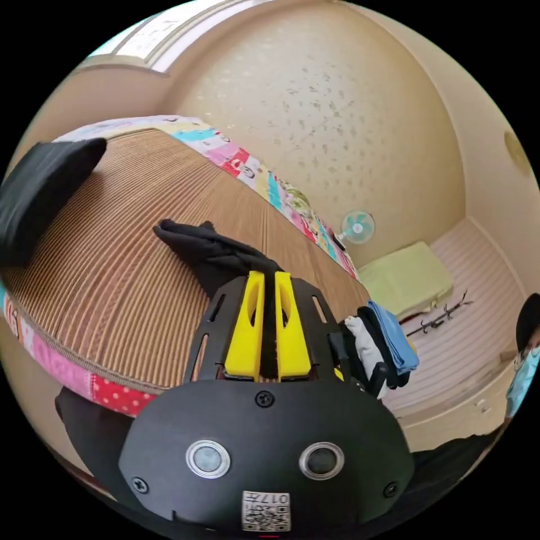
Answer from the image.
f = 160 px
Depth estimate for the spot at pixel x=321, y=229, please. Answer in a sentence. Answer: That's 136.8 cm.
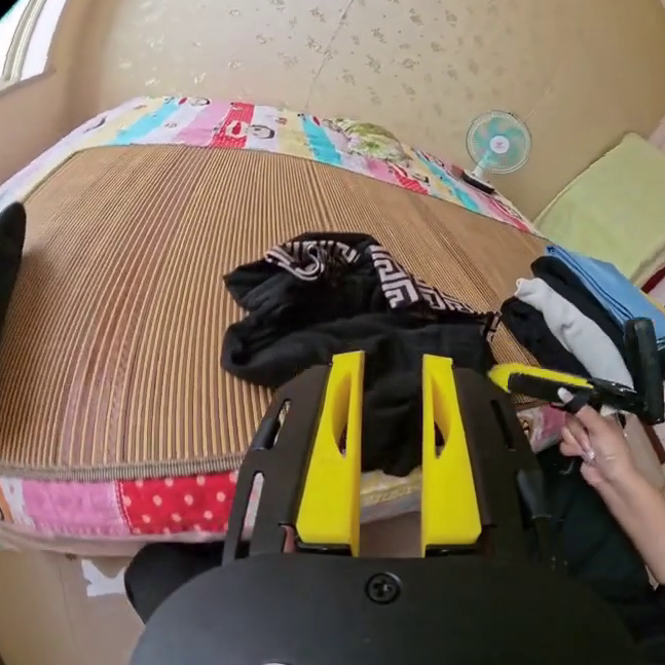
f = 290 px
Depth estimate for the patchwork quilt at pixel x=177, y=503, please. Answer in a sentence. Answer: That's 19.9 cm.
